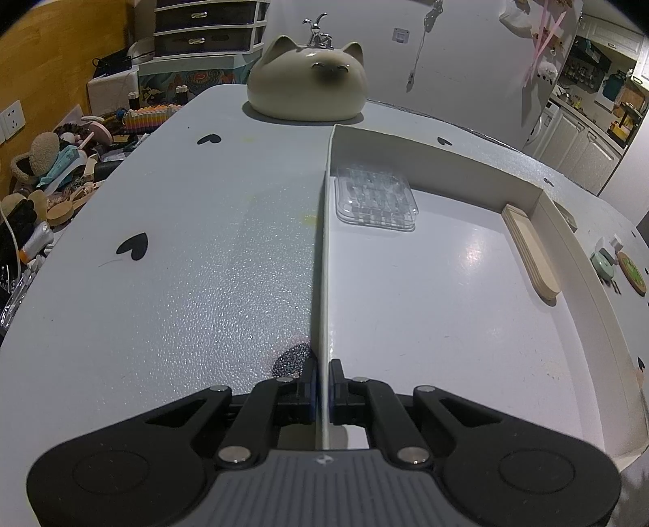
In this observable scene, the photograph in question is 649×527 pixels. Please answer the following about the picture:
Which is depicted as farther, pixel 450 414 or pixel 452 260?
pixel 452 260

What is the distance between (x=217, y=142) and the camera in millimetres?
295

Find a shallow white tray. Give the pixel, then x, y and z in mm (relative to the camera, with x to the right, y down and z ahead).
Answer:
[479, 174], at (169, -132, 279)

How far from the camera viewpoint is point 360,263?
0.710 feet

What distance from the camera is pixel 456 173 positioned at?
0.280 m

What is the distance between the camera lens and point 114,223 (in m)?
0.206

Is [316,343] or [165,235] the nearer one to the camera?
[316,343]

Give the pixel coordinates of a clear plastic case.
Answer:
(375, 199)

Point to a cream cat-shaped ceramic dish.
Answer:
(306, 81)

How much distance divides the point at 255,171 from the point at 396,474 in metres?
0.276

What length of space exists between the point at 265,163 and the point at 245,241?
11.2 cm

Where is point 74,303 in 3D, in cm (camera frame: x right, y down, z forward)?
(-17.5, 0.5, 15.9)

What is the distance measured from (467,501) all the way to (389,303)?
0.533ft

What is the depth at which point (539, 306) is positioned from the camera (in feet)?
0.740

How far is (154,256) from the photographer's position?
19.3 centimetres

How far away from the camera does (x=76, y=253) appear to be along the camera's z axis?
7.16 inches

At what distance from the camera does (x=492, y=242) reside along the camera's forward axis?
0.263 metres

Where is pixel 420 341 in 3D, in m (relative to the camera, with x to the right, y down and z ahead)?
(0.062, 0.029, 0.186)

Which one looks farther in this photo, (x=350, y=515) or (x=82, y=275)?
(x=82, y=275)

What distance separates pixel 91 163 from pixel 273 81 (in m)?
0.534
